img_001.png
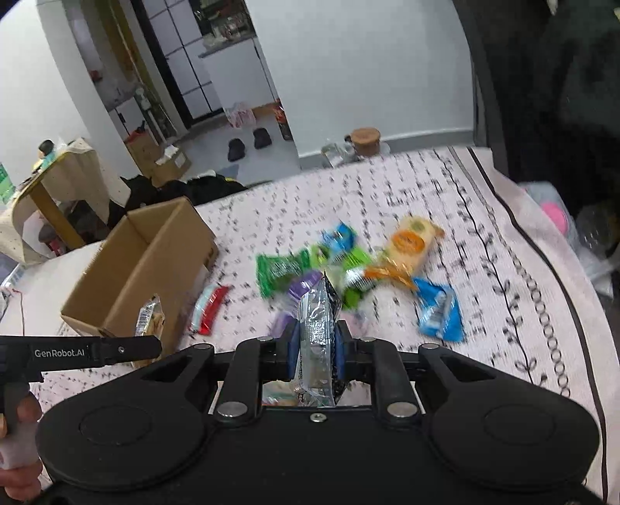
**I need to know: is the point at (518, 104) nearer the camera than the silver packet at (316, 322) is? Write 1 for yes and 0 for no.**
0

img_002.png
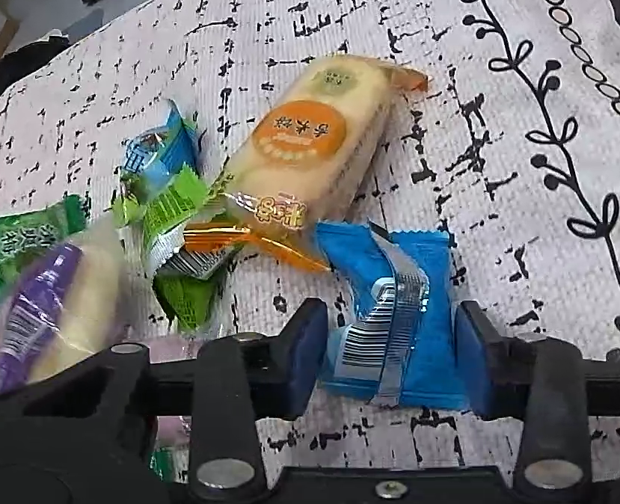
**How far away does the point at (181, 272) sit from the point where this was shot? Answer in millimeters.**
199 mm

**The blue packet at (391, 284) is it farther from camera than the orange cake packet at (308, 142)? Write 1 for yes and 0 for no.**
0

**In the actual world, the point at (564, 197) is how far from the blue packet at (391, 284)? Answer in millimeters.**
66 mm

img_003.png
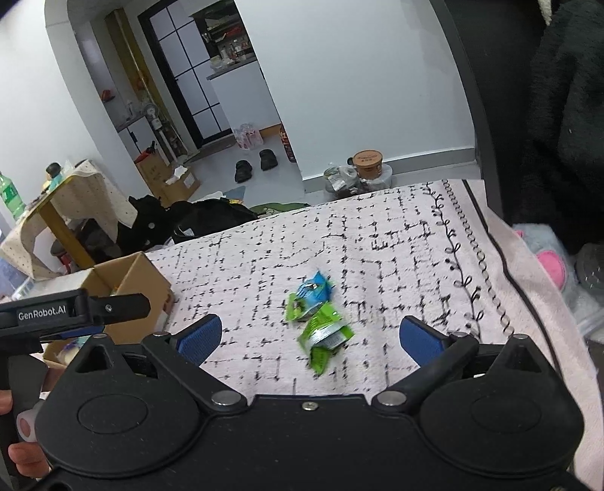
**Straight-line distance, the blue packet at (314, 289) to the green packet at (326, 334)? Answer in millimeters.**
65 mm

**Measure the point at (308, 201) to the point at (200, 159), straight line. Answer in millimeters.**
1892 mm

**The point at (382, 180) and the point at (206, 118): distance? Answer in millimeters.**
2560 mm

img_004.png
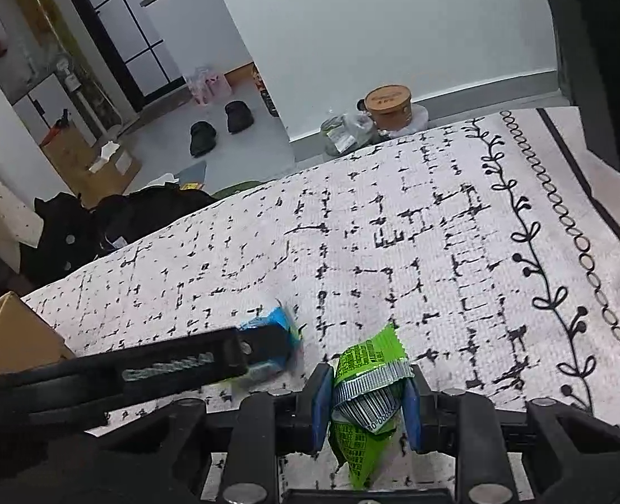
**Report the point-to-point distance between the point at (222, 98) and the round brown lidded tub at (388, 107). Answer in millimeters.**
1436 mm

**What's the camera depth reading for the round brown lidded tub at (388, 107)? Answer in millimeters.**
1109 mm

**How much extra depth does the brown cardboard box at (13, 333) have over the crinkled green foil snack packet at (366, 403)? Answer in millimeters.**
175 mm

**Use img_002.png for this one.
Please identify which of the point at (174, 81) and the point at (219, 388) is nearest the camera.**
The point at (219, 388)

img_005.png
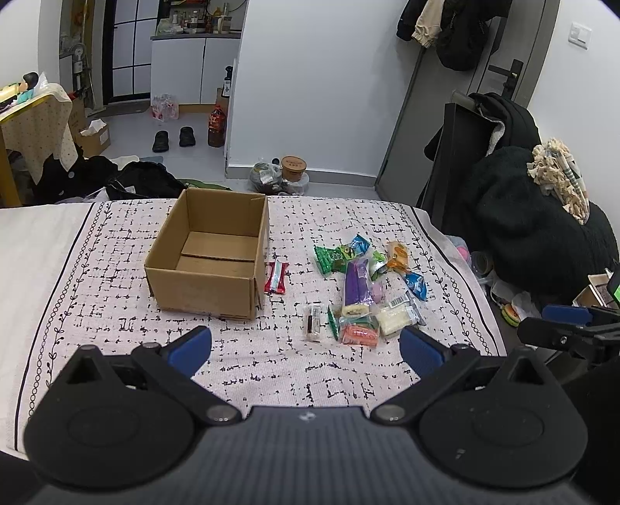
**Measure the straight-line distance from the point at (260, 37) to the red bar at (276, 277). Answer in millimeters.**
1228 mm

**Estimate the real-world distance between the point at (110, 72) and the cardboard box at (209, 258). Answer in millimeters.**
3187 mm

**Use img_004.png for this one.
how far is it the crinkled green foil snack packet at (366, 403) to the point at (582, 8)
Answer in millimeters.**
207 mm

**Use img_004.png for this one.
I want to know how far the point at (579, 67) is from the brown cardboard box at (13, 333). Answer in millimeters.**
459 mm

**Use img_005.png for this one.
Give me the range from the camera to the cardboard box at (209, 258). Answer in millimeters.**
503 mm

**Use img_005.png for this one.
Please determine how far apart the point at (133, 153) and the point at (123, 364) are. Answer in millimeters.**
2058 mm

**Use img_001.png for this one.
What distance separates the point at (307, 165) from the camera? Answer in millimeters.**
1447 mm

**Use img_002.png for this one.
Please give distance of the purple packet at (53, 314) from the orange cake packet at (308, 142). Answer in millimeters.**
112 mm

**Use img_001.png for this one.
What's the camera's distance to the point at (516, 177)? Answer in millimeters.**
269 mm

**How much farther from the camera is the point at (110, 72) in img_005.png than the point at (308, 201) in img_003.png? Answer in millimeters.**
633 mm

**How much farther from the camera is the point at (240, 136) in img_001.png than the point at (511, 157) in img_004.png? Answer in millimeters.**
1839 mm

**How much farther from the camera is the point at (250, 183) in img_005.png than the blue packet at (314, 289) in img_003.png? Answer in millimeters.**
1262 mm

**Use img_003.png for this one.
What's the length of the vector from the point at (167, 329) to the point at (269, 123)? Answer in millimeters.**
2411 mm

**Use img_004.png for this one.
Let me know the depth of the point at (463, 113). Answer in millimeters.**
1235 mm

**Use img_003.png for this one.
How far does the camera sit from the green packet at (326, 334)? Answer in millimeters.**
240 mm

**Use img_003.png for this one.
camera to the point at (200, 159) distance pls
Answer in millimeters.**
2734 mm

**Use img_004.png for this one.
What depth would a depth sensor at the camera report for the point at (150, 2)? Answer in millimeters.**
2051 mm

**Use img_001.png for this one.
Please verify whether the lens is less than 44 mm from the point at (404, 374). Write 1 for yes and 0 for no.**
0

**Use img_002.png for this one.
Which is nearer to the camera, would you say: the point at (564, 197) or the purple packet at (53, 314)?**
The point at (564, 197)

